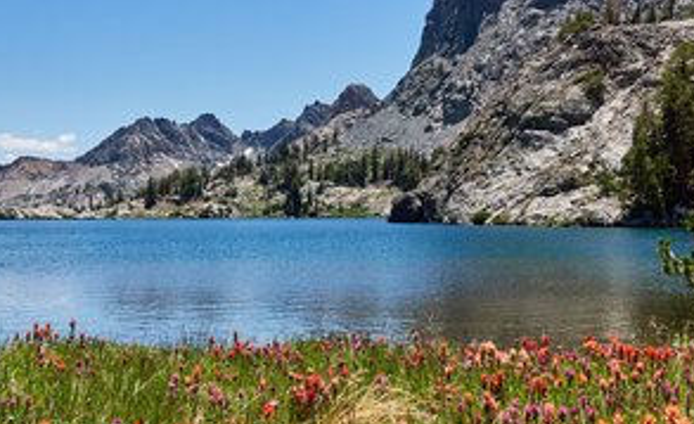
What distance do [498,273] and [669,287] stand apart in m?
12.0

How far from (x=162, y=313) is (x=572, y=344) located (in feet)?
60.9

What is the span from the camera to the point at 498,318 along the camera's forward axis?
32.7 meters

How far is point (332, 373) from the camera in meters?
9.99

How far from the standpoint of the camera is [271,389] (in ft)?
31.6

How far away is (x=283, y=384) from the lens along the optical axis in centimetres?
1026

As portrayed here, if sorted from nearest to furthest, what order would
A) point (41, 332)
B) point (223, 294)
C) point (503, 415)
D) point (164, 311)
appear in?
point (503, 415)
point (41, 332)
point (164, 311)
point (223, 294)

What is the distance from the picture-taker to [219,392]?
838 cm

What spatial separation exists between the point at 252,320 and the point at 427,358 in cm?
2082

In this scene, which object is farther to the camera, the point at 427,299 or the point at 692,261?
the point at 427,299

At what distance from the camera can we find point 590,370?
10.2m

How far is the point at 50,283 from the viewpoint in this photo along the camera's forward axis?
51.4m

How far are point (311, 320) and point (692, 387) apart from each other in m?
24.4

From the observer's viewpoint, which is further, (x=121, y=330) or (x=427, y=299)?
(x=427, y=299)

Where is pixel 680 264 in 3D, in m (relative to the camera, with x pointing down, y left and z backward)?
(0.99, -6.28, -16.34)

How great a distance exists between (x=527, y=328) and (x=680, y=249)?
43774 millimetres

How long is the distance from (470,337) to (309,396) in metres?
20.7

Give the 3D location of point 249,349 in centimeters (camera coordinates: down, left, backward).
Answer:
(227, 164, -1330)

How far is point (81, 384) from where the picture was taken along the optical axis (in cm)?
940

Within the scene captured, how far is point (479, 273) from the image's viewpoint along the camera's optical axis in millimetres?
54364

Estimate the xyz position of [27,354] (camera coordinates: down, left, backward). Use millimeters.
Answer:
(2188, 4904, -11944)

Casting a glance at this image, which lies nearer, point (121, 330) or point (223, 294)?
point (121, 330)

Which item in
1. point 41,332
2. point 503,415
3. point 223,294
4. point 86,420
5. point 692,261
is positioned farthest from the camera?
point 223,294
